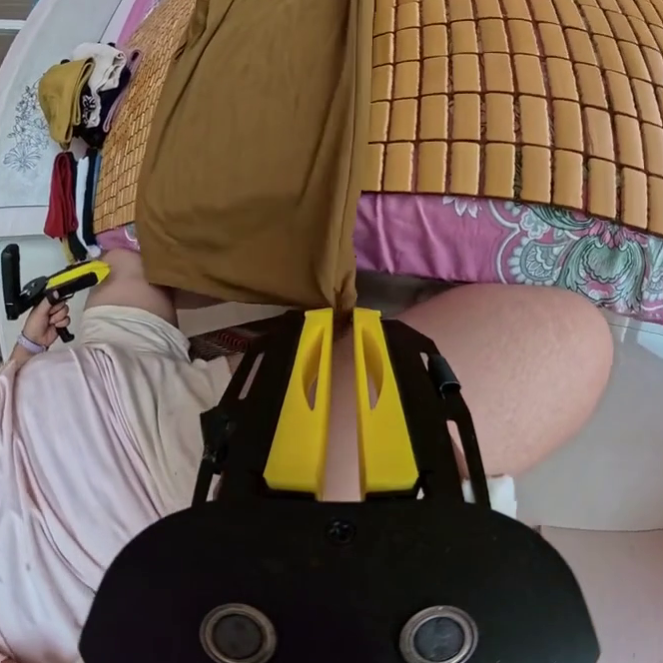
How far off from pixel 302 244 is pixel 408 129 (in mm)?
128

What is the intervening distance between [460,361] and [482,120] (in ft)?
0.519

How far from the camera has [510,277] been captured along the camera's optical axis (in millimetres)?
173

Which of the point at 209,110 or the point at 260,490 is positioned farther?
the point at 209,110

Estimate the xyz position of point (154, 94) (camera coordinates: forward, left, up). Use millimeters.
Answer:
(348, 349, 443)

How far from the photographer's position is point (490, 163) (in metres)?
0.139

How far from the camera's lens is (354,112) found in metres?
0.177

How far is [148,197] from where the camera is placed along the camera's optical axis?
0.360m

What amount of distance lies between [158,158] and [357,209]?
1.203 feet

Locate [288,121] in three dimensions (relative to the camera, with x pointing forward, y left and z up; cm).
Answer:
(21.0, 4.2, 19.1)

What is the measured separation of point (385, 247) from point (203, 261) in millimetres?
241

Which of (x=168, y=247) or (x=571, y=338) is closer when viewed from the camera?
(x=571, y=338)

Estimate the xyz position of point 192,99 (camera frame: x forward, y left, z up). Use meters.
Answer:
(0.279, 0.201, 0.319)

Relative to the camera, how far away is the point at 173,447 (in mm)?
202

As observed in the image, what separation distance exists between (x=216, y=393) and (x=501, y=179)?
292 mm

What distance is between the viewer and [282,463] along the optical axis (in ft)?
0.210

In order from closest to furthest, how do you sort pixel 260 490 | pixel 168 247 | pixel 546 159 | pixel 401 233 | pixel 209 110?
pixel 260 490 < pixel 546 159 < pixel 401 233 < pixel 209 110 < pixel 168 247

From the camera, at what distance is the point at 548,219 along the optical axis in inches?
5.27

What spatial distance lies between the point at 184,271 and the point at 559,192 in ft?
1.392

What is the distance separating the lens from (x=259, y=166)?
9.23 inches

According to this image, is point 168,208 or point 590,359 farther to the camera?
point 168,208

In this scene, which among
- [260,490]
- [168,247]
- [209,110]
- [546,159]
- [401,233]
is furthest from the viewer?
[168,247]

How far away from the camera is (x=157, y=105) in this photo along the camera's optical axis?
1.049 ft
